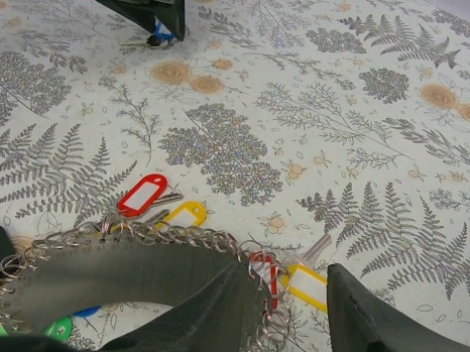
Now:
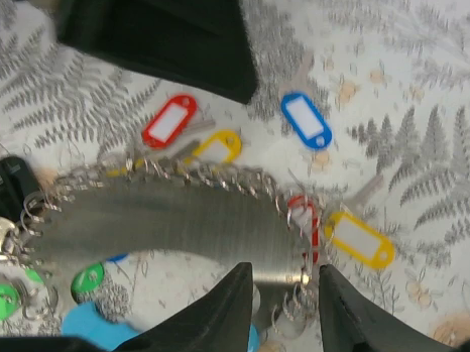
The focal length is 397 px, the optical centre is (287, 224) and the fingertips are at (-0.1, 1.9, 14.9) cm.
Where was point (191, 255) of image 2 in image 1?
[160, 307]
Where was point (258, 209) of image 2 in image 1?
[222, 262]
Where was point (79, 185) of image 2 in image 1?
[55, 245]
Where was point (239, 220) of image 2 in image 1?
[205, 272]
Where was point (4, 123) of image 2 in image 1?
out of view
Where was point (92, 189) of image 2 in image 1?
[68, 248]
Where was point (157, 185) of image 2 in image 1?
[130, 243]
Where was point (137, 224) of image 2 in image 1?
[109, 279]
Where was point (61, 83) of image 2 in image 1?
[45, 166]
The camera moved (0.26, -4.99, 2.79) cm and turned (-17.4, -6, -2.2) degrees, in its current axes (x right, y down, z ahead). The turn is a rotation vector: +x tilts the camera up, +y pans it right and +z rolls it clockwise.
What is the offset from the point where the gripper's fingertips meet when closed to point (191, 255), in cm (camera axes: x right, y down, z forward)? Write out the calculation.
Match in image 1: (160, 307)
Lens distortion: small
Without the rotation = (160, 307) rotated by (17.4, 6, 2.2) degrees = (206, 181)
Parallax in y = 181 - 255 = -74 px
Pixels from centre = 181 - 224 = -43 px
Depth = (focal length * move down - pixels from centre * move ahead) / parallax = (397 * (-4.99) - (-43) * 2.79) / (-74) = (-1981.03 - (-119.97)) / (-74) = -1861.06 / (-74) = 25.1 cm
Right of the camera = (x - centre x) * depth / focal length = (191 - 287) * 25.1 / 397 = -6.1 cm
Down from the camera = (y - centre y) * depth / focal length = (255 - 224) * 25.1 / 397 = 2.0 cm
Offset = (right, down, depth) - fingertips = (-6.1, 2.0, 25.1) - (-0.1, 1.9, 14.9) = (-6.0, 0.1, 10.2) cm
Would the fingertips close on that exact spot? no
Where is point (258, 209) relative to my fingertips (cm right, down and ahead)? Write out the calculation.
Match in image 1: (222, 262)
Lens distortion: small
Without the rotation = (222, 262) rotated by (17.4, 6, 2.2) degrees = (265, 139)
Parallax in y = 139 - 209 = -70 px
Pixels from centre = 139 - 224 = -85 px
Depth = (focal length * move down - pixels from centre * move ahead) / parallax = (397 * (-4.99) - (-85) * 2.79) / (-70) = (-1981.03 - (-237.15)) / (-70) = -1743.88 / (-70) = 24.9 cm
Right of the camera = (x - centre x) * depth / focal length = (258 - 287) * 24.9 / 397 = -1.8 cm
Down from the camera = (y - centre y) * depth / focal length = (209 - 224) * 24.9 / 397 = -0.9 cm
Offset = (right, down, depth) - fingertips = (-1.8, -0.9, 24.9) - (-0.1, 1.9, 14.9) = (-1.7, -2.8, 10.0) cm
Would the fingertips close on that exact spot? no
